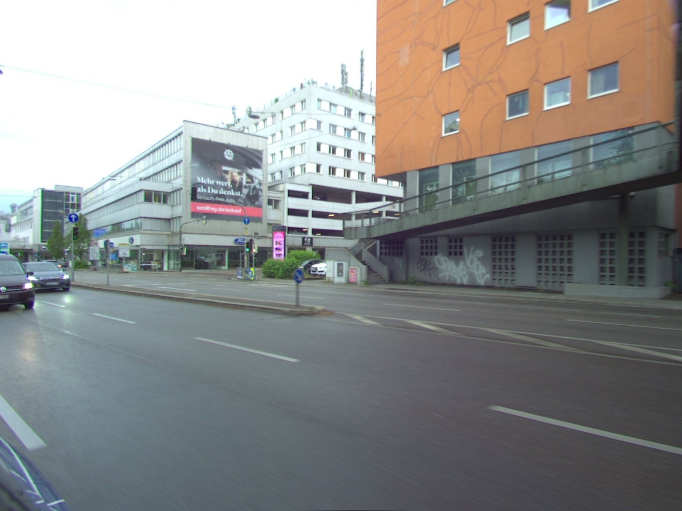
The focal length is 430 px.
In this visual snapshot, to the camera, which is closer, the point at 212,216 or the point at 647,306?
the point at 647,306

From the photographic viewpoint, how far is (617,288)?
17337 millimetres

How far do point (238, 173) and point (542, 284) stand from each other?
153 ft

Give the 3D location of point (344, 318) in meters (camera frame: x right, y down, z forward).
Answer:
(0.10, 1.52, 10.49)

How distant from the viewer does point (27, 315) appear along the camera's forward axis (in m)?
12.7

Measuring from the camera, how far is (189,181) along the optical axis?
5495 centimetres

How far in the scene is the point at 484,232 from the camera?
933 inches

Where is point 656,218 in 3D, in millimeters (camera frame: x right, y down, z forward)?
(13243, -1501, 17307)

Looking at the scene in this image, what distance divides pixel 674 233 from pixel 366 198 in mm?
61251

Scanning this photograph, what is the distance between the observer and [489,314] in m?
11.7

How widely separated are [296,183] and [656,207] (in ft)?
184

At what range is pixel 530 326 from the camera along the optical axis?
9.00 metres

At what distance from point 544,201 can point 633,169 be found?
3533 millimetres

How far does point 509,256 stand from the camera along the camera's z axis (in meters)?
22.6

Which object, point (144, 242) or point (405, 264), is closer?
point (405, 264)

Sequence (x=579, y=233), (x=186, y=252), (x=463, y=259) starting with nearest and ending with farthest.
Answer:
1. (x=579, y=233)
2. (x=463, y=259)
3. (x=186, y=252)

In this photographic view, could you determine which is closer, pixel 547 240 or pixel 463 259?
pixel 547 240

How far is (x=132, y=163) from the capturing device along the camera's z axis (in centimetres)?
7570

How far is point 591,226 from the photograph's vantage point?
760 inches

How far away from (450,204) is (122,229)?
56.1 m

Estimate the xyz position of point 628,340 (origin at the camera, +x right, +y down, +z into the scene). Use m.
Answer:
(5.05, 1.46, 7.25)

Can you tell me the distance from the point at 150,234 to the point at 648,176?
55676mm

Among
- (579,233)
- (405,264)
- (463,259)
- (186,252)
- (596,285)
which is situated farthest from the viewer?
(186,252)
